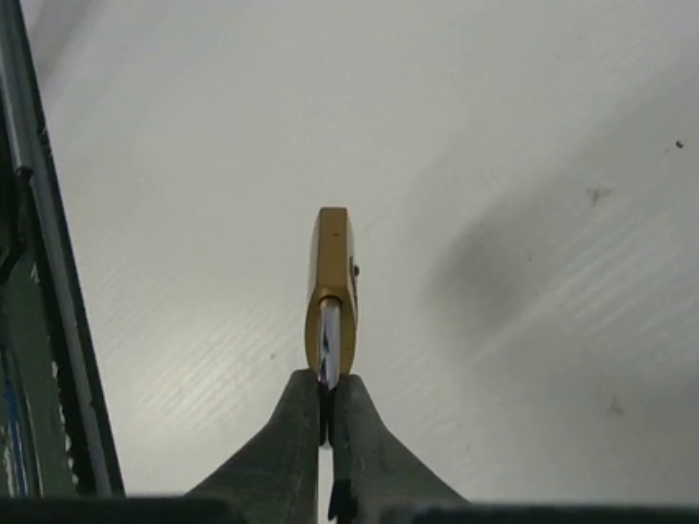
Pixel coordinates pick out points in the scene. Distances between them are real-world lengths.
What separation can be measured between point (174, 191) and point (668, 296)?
24.5 centimetres

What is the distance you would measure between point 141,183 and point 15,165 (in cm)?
18.0

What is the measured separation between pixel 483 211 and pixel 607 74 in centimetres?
5.4

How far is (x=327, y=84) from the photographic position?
0.273m

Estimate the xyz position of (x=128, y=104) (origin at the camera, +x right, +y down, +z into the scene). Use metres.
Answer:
(-0.131, -0.093, 0.384)

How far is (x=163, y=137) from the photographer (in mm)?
353

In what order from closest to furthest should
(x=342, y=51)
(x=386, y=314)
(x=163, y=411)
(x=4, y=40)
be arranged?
(x=386, y=314) < (x=342, y=51) < (x=163, y=411) < (x=4, y=40)

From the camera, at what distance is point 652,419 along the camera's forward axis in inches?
6.59

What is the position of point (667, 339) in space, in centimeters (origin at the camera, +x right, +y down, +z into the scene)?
(8.4, 2.0, 16.9)

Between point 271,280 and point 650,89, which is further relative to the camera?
point 271,280

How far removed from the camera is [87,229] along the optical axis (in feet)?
1.292

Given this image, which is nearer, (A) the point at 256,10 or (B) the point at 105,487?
(A) the point at 256,10

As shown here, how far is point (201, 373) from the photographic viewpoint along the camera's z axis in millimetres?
296

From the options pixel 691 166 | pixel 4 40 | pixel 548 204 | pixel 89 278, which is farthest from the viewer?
pixel 4 40

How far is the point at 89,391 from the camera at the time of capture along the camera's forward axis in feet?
1.249

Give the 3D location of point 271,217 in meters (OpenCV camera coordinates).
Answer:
(-0.034, -0.019, 0.281)

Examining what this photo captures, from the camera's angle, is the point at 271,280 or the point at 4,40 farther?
the point at 4,40

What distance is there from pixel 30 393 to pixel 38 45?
26.8 cm

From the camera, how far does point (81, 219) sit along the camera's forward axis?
403 mm

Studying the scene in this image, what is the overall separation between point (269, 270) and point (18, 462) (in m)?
0.250

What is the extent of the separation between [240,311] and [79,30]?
28.1 cm

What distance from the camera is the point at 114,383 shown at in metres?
0.344

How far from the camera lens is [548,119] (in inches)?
8.02
